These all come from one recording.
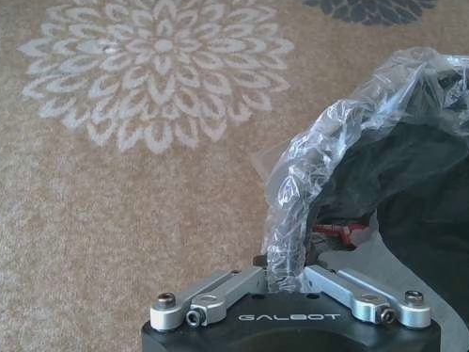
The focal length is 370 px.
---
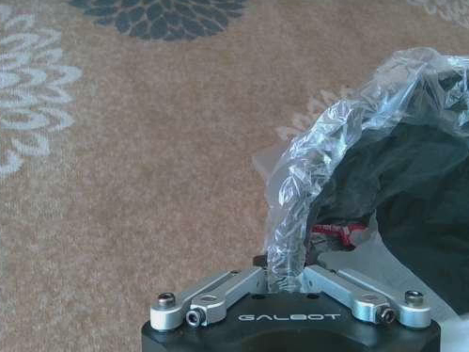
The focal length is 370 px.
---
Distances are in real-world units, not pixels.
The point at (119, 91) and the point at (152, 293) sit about 329 millimetres from each other.
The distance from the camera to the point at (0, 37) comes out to 623 millimetres.
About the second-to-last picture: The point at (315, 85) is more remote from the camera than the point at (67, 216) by 134 millimetres.
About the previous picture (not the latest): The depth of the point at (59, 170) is 518 millimetres.
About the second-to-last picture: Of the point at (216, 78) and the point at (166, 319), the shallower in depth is the point at (166, 319).
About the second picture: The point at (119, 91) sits 606 millimetres from the camera.
